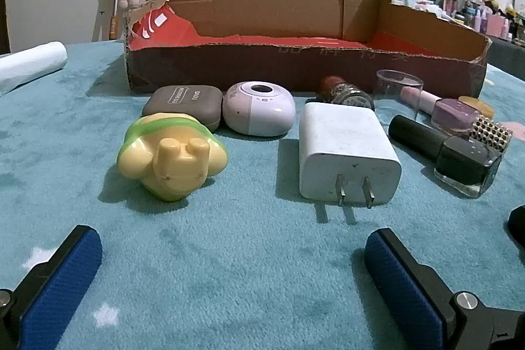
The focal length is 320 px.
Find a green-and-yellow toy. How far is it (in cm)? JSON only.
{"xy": [169, 151], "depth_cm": 11.8}
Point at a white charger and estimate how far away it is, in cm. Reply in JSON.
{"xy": [348, 156], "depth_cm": 12.6}
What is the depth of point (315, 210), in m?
0.13
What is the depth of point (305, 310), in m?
0.09
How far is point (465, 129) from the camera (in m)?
0.19
